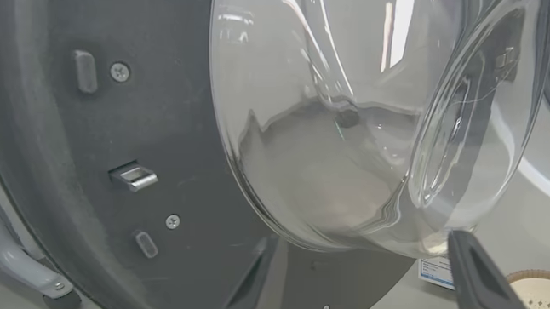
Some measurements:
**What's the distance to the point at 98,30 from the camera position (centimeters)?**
17.6 centimeters

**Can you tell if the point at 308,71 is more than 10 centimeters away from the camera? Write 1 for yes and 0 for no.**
1

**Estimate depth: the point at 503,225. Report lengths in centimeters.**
54.4 centimeters

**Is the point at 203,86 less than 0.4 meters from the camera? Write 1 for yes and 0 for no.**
1

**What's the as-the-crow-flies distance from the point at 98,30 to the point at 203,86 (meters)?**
0.049 meters

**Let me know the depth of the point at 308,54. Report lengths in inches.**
8.1 inches

